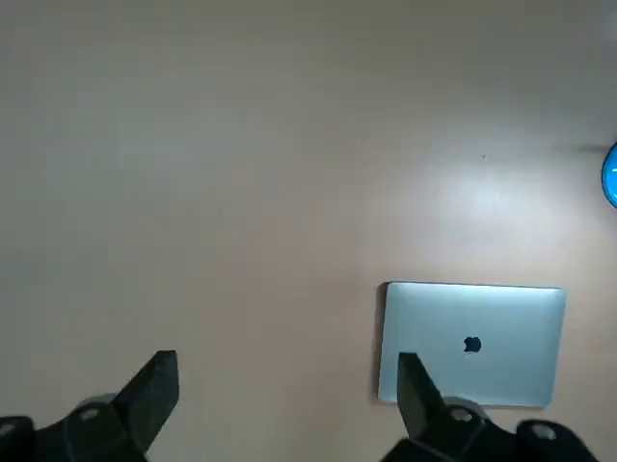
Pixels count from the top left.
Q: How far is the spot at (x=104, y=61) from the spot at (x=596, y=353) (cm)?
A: 93.0
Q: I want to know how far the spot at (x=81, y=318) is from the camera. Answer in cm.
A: 60.4
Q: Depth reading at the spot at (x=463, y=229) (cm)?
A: 60.5
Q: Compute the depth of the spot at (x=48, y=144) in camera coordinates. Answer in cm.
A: 56.9
